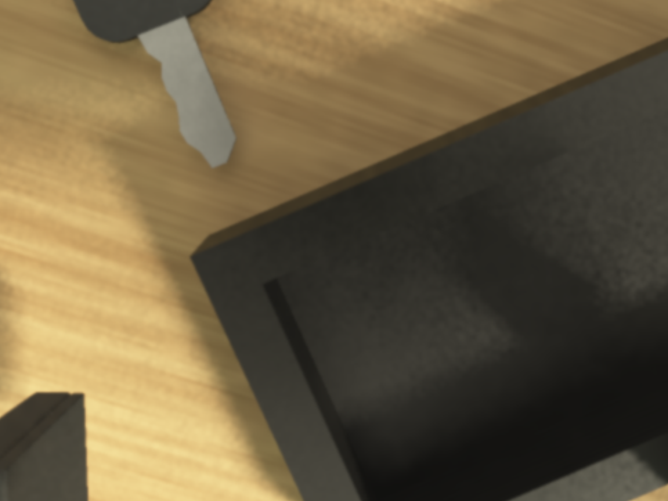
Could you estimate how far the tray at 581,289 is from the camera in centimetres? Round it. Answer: 15
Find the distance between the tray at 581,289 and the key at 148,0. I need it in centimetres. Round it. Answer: 8
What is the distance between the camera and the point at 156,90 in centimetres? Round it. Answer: 14
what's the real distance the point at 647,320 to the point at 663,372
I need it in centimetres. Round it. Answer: 1
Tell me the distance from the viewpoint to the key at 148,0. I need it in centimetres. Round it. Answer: 14
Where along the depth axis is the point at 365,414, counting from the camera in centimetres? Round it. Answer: 15
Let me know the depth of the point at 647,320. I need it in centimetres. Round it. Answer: 15
